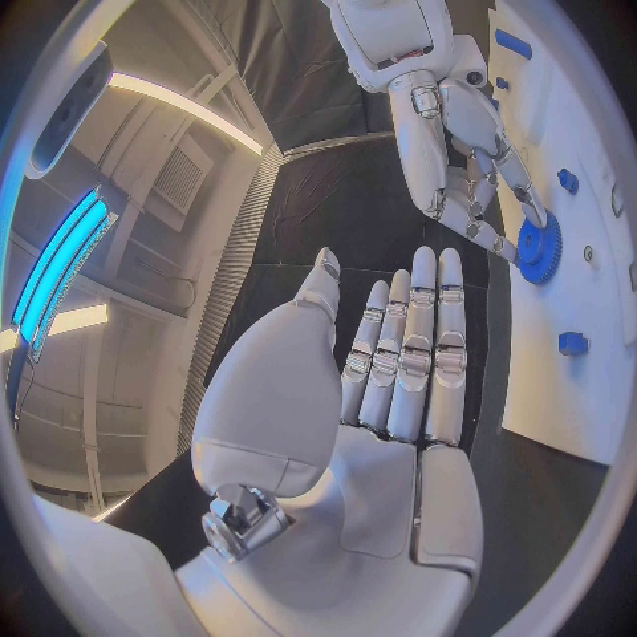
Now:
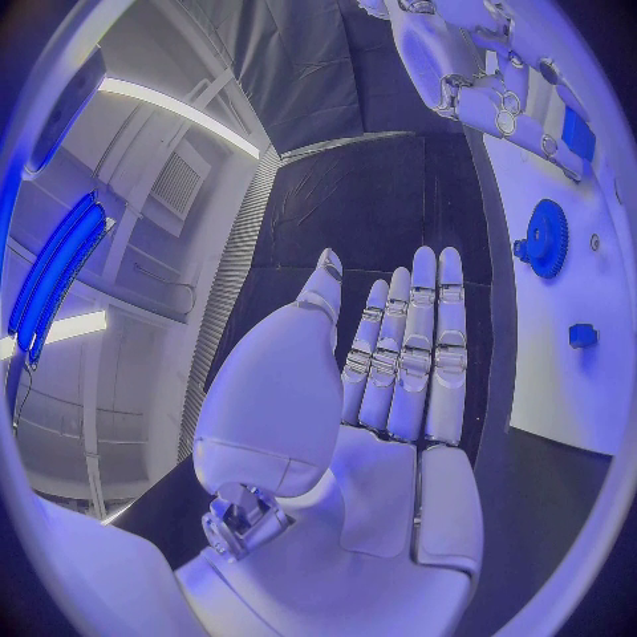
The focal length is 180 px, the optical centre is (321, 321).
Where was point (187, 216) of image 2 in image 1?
[189, 211]
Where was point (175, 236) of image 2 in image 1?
[177, 231]
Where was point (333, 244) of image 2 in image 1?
[333, 243]
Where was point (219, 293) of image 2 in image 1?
[220, 289]
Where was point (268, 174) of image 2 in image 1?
[270, 171]
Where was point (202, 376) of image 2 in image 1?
[202, 370]
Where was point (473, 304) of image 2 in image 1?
[471, 306]
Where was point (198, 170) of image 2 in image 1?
[200, 165]
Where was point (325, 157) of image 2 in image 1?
[328, 155]
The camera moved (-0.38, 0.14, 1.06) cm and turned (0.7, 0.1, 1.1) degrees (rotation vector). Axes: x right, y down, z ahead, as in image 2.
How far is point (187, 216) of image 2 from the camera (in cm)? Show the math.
Match in image 1: (189, 211)
Lens distortion: too large to triangulate
Estimated depth ≈ 173.6 cm
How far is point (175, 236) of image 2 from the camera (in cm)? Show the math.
Match in image 1: (177, 231)
Lens distortion: too large to triangulate
Estimated depth ≈ 169.0 cm
